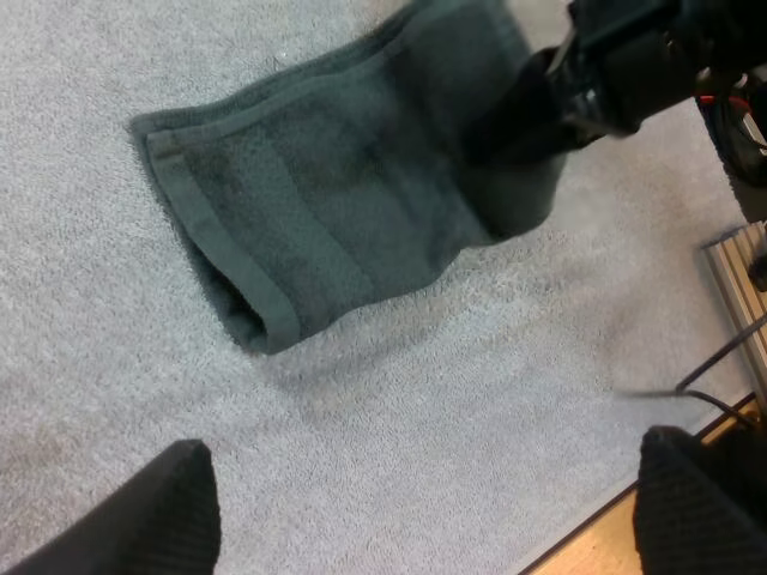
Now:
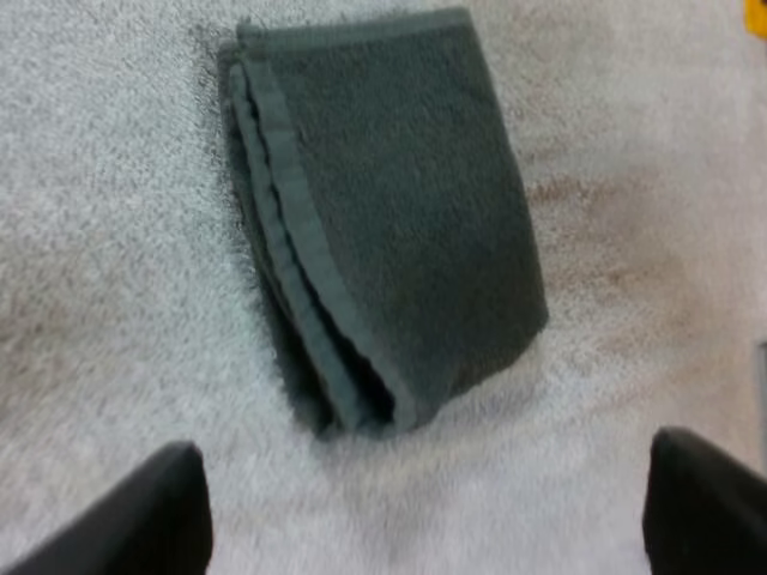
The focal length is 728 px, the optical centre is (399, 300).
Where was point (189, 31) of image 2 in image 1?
[108, 118]
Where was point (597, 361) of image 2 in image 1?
[519, 288]
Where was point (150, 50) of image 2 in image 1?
[82, 138]
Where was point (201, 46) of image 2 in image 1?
[119, 125]
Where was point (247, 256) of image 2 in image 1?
[185, 262]
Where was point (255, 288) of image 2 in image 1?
[196, 282]
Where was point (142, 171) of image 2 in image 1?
[93, 220]
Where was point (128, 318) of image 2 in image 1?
[105, 318]
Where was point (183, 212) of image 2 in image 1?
[129, 240]
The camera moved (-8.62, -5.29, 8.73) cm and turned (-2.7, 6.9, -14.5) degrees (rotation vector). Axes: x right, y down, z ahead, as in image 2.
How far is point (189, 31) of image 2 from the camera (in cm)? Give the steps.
Match in image 1: (108, 118)
Lens distortion: small
Without the rotation = (108, 118) rotated by (2.7, -6.9, 14.5) degrees = (61, -13)
Shift in x = 61 − 189 = -128 px
Pixels from centre = 61 − 399 = -338 px
Depth = (focal length × move right − pixels from centre × move ahead) / shift = (728 × (-8.62) − (-338) × 8.73) / (-128) = (-6275.36 − (-2950.74)) / (-128) = -3324.62 / (-128) = 26.0 cm
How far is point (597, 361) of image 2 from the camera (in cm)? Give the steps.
Match in image 1: (519, 288)
Lens distortion: small
Without the rotation = (519, 288) rotated by (2.7, -6.9, 14.5) degrees = (435, 273)
Shift in x = 435 − 597 = -162 px
Pixels from centre = 435 − 399 = 36 px
Depth = (focal length × move right − pixels from centre × move ahead) / shift = (728 × (-8.62) − 36 × 8.73) / (-162) = (-6275.36 − 314.28) / (-162) = -6589.64 / (-162) = 40.7 cm
